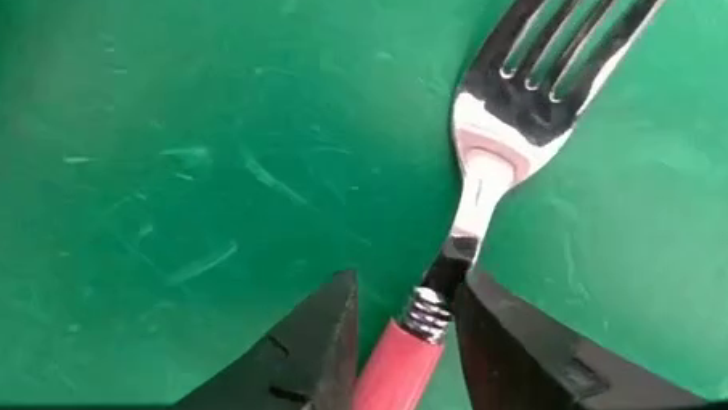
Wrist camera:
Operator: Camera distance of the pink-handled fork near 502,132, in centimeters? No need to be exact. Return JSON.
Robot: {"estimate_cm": 11}
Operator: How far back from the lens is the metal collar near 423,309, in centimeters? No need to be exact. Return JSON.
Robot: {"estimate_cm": 11}
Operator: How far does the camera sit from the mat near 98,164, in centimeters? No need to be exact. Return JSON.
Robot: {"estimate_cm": 11}
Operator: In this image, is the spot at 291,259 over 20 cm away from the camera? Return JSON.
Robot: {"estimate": false}
